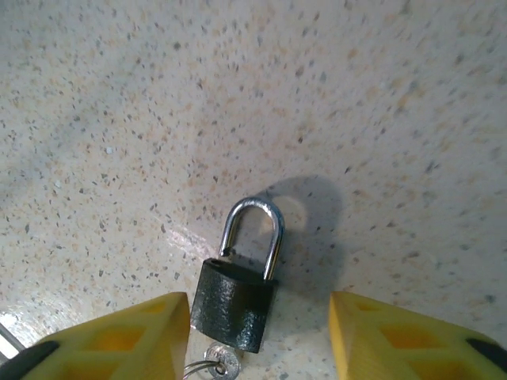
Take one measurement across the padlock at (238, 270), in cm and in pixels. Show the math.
Physical span ≈ 2.9 cm
Edges: (204, 261), (275, 281)
Apparent span = sqrt((275 - 204)^2 + (281 - 261)^2) = 74 px
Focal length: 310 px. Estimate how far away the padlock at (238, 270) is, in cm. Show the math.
Distance from the camera = focal length * physical span / apparent span = 310 * 2.9 / 74 = 12.1 cm
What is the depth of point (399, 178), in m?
0.110
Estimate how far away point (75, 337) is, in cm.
6.6
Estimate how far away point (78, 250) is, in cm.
16.5
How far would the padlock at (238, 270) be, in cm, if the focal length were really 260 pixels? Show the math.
Distance from the camera = focal length * physical span / apparent span = 260 * 2.9 / 74 = 10.2 cm
